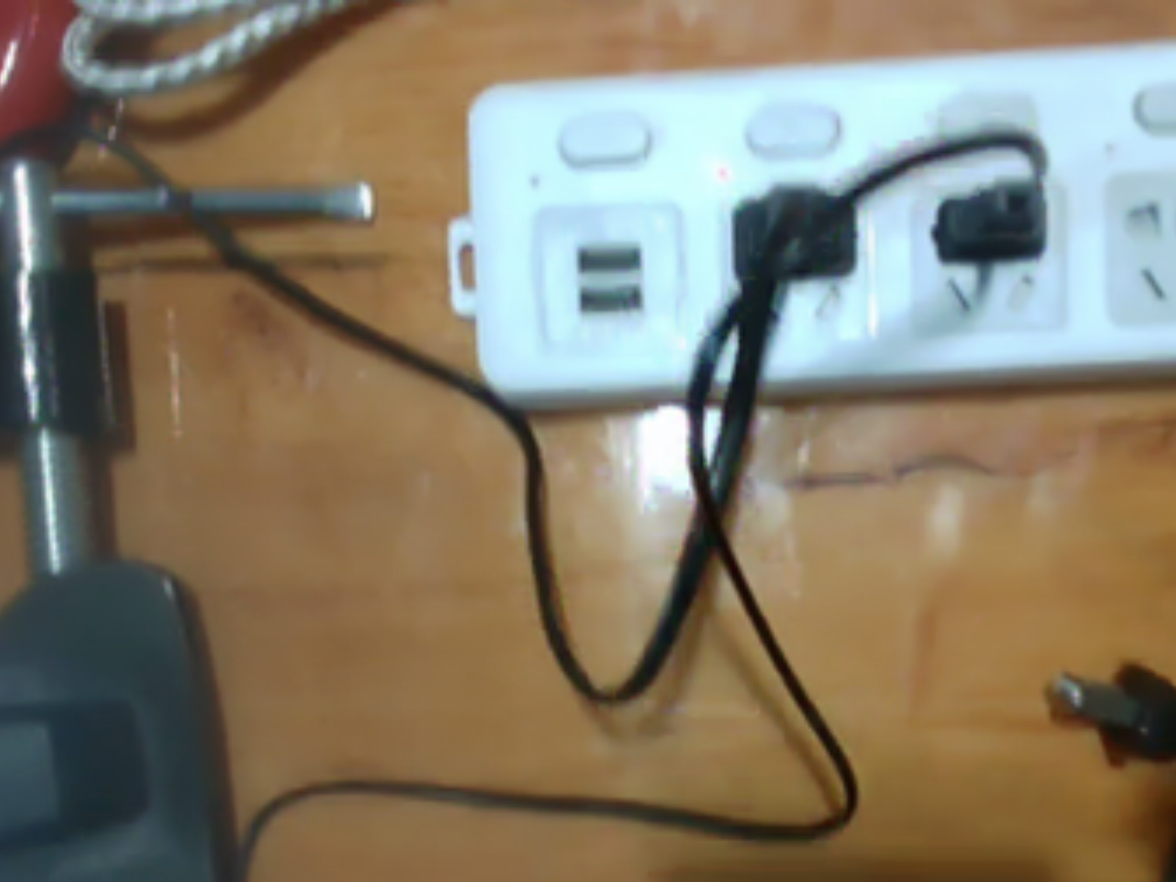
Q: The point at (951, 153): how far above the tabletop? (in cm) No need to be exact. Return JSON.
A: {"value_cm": 3}
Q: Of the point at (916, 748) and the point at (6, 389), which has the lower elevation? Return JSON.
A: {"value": "point at (916, 748)"}
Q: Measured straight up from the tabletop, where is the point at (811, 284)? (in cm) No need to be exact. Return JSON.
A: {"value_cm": 3}
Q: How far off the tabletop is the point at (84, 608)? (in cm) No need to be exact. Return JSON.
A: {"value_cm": 3}
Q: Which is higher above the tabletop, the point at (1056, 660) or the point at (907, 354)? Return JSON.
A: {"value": "point at (907, 354)"}
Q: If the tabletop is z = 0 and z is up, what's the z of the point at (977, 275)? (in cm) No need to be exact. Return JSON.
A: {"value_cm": 3}
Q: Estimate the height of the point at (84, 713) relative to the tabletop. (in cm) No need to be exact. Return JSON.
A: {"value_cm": 3}
